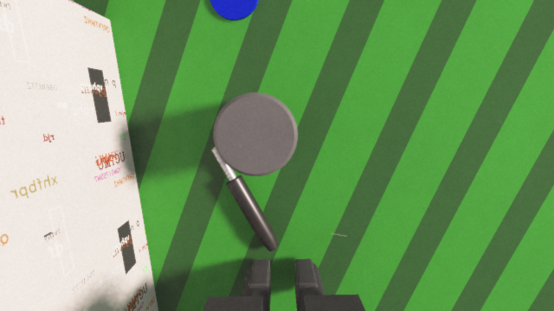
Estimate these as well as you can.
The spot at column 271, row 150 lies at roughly ten centimetres from the camera.
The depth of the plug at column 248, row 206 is fourteen centimetres.
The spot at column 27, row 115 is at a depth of eight centimetres.
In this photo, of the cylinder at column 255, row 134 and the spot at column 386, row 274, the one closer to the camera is the cylinder at column 255, row 134.
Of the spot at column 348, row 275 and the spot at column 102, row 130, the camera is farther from the spot at column 348, row 275.
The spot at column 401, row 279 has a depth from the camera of fifteen centimetres.
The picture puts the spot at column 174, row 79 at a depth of fourteen centimetres.
